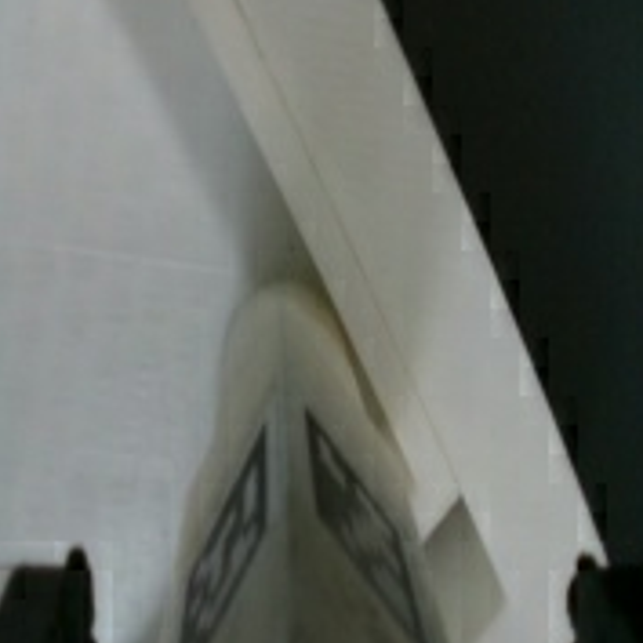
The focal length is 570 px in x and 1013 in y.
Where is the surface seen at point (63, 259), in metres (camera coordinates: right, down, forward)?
(-0.059, -0.008, 0.128)

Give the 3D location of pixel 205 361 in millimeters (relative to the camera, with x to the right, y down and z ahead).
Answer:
(-28, 5, 135)

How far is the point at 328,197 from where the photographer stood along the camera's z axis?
0.107 m

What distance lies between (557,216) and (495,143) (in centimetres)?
1.9

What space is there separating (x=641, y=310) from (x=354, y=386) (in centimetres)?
8.1

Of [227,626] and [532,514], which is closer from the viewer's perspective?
[227,626]

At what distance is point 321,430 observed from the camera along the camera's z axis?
91 millimetres

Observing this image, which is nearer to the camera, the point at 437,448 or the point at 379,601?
the point at 379,601

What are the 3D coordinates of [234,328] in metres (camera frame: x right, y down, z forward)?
(-0.020, 0.001, 0.133)

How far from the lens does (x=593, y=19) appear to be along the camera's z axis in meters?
0.137

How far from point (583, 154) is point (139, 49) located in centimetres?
10.5

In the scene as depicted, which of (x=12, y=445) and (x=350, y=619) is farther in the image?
(x=12, y=445)

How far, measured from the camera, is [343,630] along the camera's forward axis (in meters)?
0.061

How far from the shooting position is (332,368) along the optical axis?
116 mm

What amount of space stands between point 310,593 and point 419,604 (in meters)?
0.029

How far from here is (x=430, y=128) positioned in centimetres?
10.8

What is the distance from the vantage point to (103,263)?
13.0cm

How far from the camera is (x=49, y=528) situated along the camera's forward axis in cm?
13.7

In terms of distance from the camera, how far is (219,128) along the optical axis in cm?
12.8

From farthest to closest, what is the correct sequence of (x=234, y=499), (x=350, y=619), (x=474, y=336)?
(x=474, y=336), (x=234, y=499), (x=350, y=619)

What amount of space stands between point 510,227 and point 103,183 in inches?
3.81

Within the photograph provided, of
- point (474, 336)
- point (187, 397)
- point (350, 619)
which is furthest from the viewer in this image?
point (187, 397)

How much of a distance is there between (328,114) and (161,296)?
0.050 m
